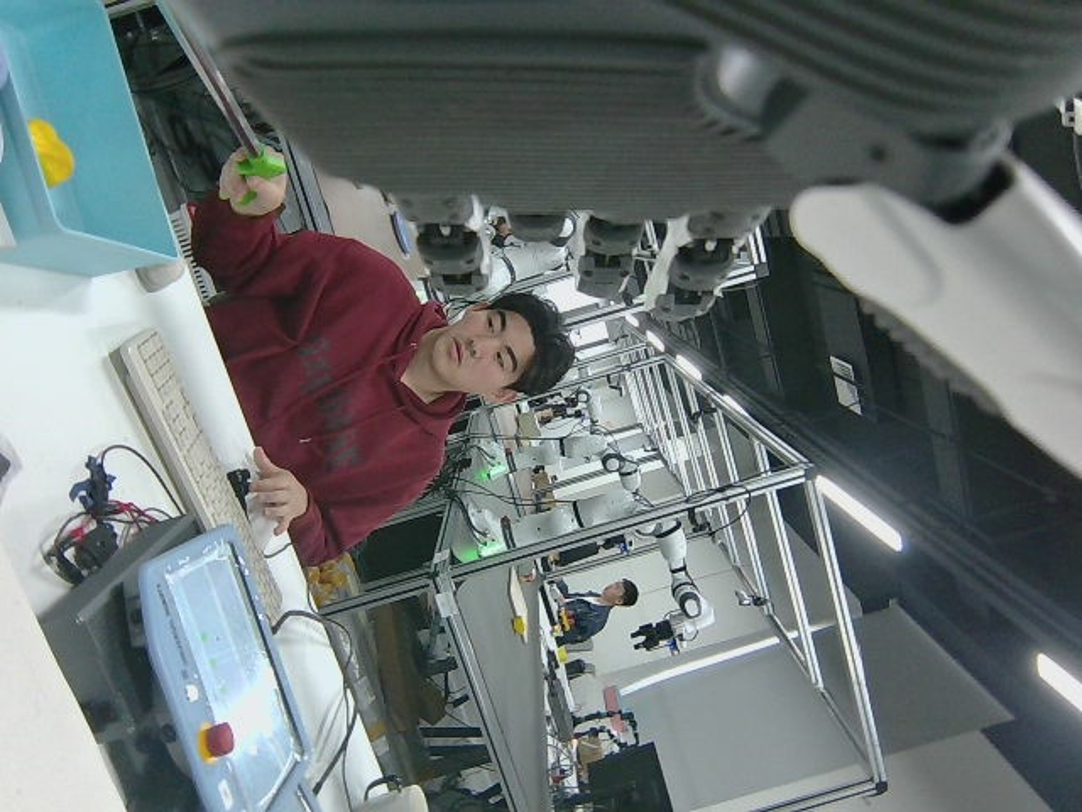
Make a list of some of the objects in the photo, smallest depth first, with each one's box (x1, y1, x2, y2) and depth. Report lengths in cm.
1. yellow object: [27, 118, 74, 188], 85.6 cm
2. blue plastic bin: [0, 0, 178, 276], 92.5 cm
3. white keyboard: [112, 330, 282, 621], 95.1 cm

